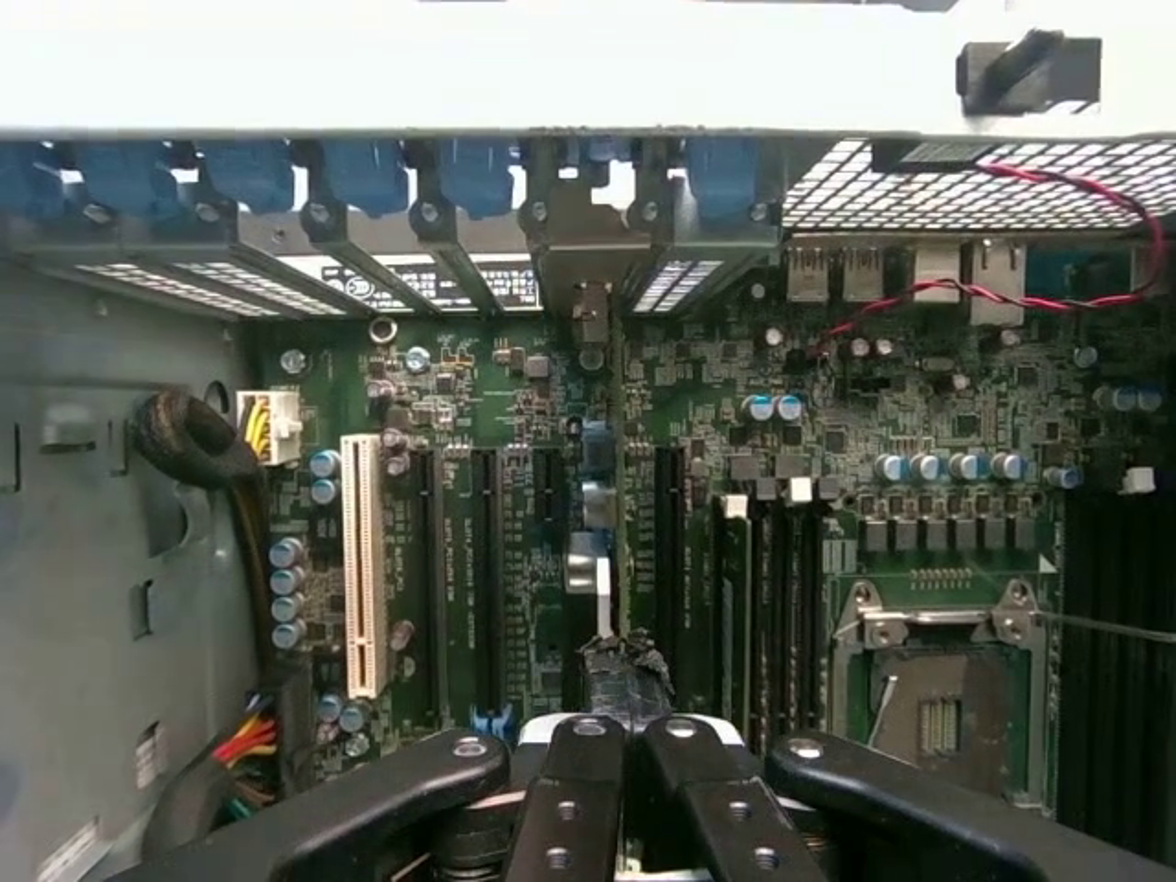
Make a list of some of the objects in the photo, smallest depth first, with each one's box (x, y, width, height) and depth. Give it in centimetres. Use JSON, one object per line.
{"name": "black cable bundle", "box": [130, 390, 144, 284], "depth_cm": 18.1}
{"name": "black cable bundle", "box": [141, 698, 131, 162], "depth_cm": 18.8}
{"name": "green computer motherboard", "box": [255, 270, 914, 542], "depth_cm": 24.9}

